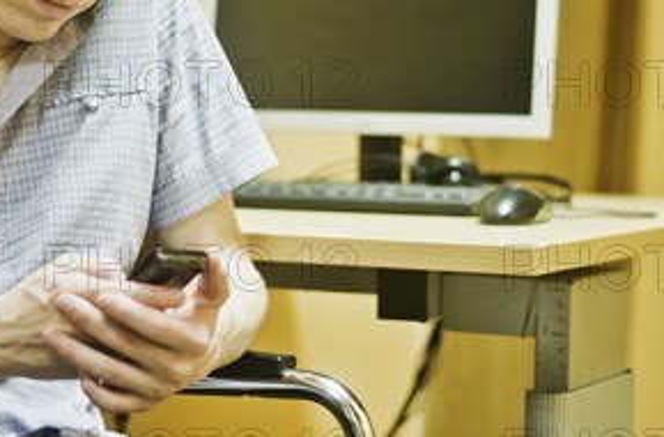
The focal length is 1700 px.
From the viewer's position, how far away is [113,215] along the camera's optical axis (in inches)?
60.5

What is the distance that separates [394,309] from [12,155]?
0.48m

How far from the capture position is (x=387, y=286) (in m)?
1.81

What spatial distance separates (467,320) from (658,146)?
1.82 m

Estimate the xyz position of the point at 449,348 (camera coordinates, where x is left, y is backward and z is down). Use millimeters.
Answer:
(-200, -2929, 222)

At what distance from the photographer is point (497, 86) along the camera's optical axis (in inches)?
90.3

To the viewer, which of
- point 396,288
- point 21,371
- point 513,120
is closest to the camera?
point 21,371

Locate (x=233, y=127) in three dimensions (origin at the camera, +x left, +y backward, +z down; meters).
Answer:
(0.10, -1.64, -0.09)

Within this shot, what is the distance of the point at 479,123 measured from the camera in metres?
2.28

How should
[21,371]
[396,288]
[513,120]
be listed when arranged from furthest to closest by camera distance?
[513,120] > [396,288] > [21,371]

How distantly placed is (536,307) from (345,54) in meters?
0.64

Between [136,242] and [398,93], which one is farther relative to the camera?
[398,93]

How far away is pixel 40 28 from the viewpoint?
1491 mm

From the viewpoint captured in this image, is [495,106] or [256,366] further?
[495,106]

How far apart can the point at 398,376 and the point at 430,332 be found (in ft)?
0.30

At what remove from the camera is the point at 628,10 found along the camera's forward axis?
138 inches

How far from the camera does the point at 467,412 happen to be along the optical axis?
303cm

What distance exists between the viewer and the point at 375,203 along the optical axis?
2.08m

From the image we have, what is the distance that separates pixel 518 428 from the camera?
3.20 meters

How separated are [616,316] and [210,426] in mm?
786

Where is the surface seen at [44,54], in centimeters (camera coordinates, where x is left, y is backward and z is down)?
(26, -155, -15)

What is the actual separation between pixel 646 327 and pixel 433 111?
52.4 inches

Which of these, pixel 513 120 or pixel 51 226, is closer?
pixel 51 226
